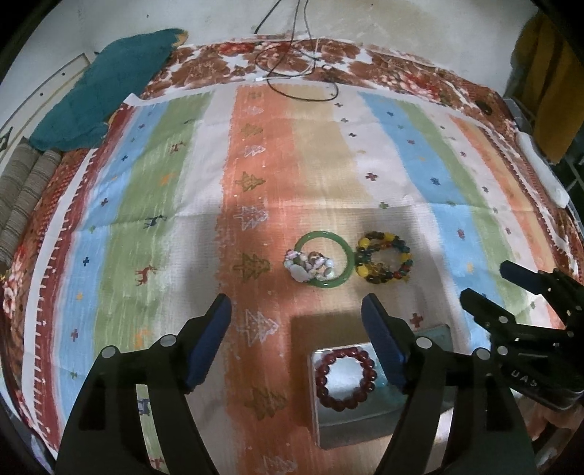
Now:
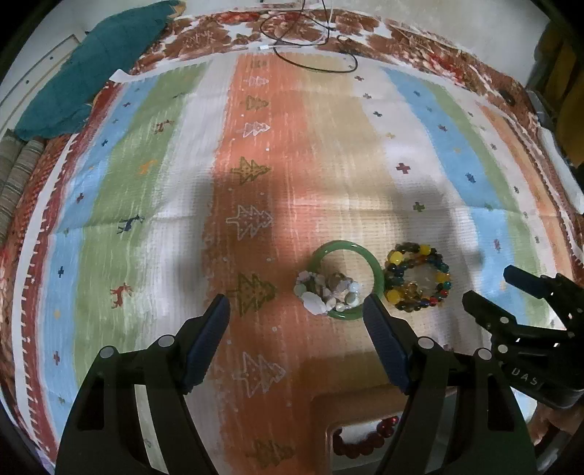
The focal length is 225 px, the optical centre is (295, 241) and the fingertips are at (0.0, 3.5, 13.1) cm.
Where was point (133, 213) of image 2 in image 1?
[157, 213]
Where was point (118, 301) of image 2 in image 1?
[142, 279]
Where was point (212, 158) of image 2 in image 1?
[221, 172]
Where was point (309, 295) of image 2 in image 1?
[295, 267]
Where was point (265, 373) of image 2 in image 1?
[262, 326]
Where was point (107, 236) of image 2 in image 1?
[133, 231]
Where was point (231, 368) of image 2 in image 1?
[236, 322]
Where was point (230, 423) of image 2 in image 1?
[233, 371]
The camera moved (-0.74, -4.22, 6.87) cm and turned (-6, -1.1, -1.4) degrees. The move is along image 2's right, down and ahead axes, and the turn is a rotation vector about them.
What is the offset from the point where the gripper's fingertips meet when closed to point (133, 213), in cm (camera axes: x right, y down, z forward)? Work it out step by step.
Same point in image 1: (157, 213)
Lens distortion: too large to triangulate
Depth by eye ≈ 20.5 cm
Right of the camera ≈ -18.4 cm
Down from the camera ≈ -3.1 cm
From the fingertips = (right, down, depth) − fingertips = (-18.4, -3.1, 20.5) − (0.0, 3.5, 13.1) = (-18.4, -6.6, 7.4) cm
Between the fingers? no
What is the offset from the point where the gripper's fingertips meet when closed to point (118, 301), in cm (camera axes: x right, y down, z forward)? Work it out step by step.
Same point in image 1: (142, 279)
Lens distortion: too large to triangulate
Depth by eye ≈ 16.8 cm
Right of the camera ≈ -17.9 cm
Down from the camera ≈ 6.1 cm
From the fingertips = (right, down, depth) − fingertips = (-17.9, 6.1, 16.8) − (0.0, 3.5, 13.1) = (-17.9, 2.6, 3.7) cm
Between the fingers? no
